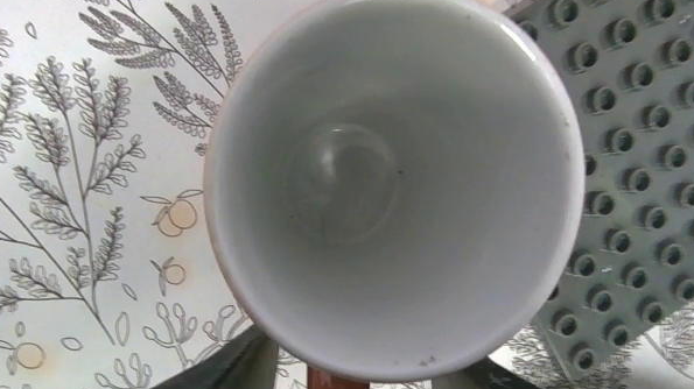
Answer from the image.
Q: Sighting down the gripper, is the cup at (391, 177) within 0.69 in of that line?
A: no
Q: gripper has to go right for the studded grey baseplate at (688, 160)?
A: yes
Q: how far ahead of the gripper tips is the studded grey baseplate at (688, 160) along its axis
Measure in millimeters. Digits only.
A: 66
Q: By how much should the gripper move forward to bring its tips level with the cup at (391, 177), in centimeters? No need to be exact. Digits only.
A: 3
